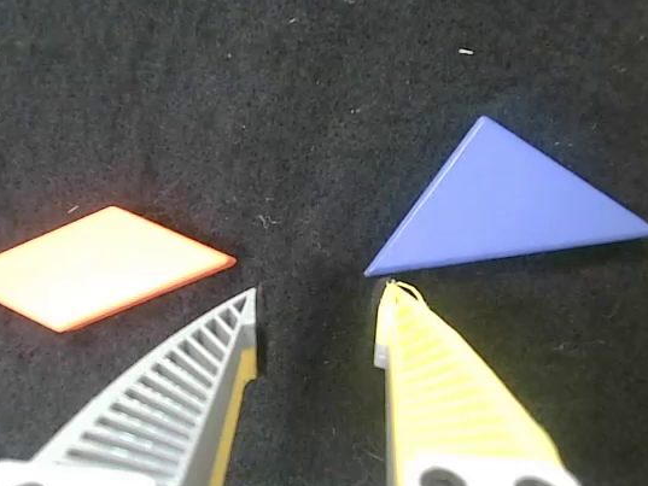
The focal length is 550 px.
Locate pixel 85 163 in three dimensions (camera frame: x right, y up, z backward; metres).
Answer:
(-0.069, 0.023, -0.155)

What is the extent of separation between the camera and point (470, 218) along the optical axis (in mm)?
133

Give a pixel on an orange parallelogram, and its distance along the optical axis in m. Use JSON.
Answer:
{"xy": [92, 268], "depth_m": 0.148}

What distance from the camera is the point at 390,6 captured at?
14.7 centimetres

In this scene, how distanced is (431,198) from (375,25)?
2.01 inches

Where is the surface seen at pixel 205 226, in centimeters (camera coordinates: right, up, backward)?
(-3.3, 0.5, -15.1)

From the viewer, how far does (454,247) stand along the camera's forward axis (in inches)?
5.23

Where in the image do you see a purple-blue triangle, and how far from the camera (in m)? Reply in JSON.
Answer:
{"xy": [508, 208], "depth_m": 0.132}

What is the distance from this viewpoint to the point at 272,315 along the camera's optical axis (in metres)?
0.15

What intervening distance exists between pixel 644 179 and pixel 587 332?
0.132 ft

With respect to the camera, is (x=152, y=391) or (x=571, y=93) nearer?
(x=152, y=391)

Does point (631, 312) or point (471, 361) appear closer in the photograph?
point (471, 361)

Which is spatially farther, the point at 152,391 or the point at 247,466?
the point at 247,466

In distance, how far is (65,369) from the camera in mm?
154

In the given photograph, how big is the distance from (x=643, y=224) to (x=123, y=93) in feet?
0.46

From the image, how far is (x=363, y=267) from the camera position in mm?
145

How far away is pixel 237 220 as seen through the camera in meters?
0.15

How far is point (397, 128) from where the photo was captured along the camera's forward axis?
14.6 centimetres

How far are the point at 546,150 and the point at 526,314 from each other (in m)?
0.04
